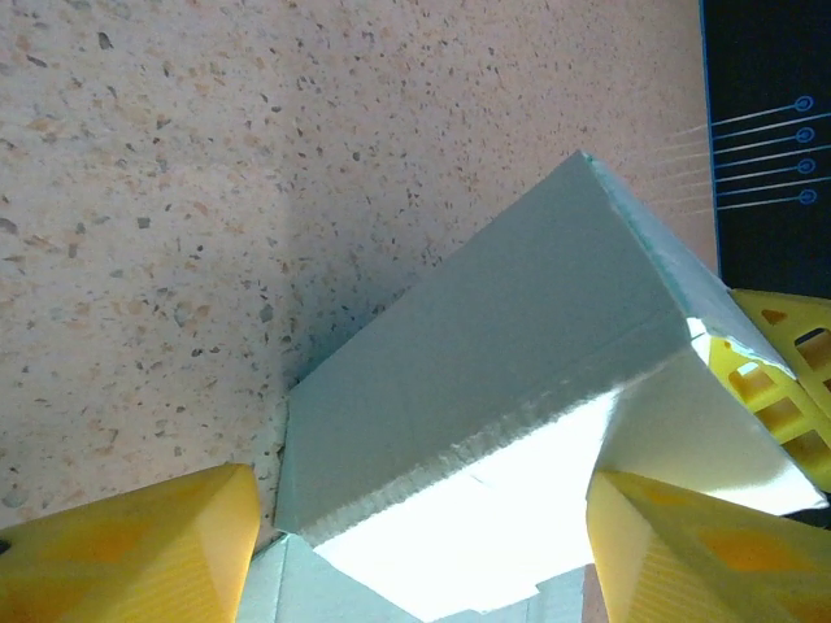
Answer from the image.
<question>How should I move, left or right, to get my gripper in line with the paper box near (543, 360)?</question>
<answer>Going by the photo, right.</answer>
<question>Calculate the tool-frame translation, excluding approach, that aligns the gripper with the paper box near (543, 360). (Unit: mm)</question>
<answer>Move the gripper 21 mm right and 25 mm up.</answer>
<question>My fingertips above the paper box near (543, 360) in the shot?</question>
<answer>No.</answer>
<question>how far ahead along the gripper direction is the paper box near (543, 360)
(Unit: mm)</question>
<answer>7 mm or so.</answer>
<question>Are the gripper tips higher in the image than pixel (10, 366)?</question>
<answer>No.</answer>
